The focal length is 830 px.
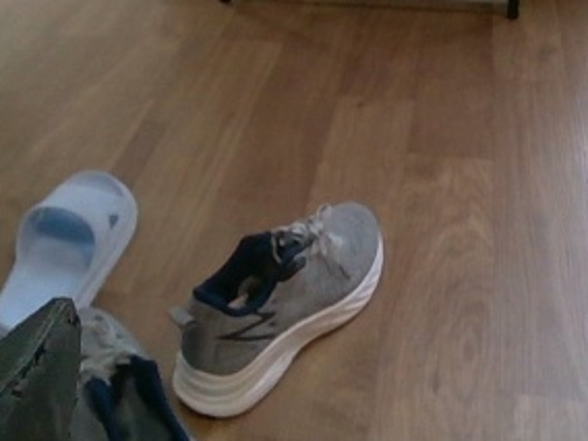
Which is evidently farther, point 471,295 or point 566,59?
point 566,59

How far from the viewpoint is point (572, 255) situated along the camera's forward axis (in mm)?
857

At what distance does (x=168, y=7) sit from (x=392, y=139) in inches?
22.08

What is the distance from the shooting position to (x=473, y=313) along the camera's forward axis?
2.621ft

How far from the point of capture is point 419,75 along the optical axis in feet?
3.90

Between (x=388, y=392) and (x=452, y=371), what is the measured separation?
62 mm

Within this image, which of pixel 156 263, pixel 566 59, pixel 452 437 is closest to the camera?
pixel 452 437

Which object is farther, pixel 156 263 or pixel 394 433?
pixel 156 263

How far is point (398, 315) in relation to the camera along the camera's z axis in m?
0.80

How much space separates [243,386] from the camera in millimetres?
710

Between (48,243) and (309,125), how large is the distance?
1.310ft

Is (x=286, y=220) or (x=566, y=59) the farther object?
(x=566, y=59)

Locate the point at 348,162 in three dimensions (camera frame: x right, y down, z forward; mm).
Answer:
(68, -72, 1010)

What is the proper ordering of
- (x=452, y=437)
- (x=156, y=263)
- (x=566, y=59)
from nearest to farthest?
(x=452, y=437)
(x=156, y=263)
(x=566, y=59)

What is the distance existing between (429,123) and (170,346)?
480mm

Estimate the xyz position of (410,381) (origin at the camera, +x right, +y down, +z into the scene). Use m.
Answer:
(0.104, 0.141, 0.738)

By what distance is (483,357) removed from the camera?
29.78 inches

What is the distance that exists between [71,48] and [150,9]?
7.02 inches

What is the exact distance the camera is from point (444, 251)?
0.87 metres

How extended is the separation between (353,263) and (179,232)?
0.750 ft

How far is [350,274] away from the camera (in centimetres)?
77.4

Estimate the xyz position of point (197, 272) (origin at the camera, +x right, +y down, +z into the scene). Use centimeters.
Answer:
(-9.7, 5.2, 86.7)

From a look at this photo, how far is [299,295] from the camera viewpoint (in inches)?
28.90
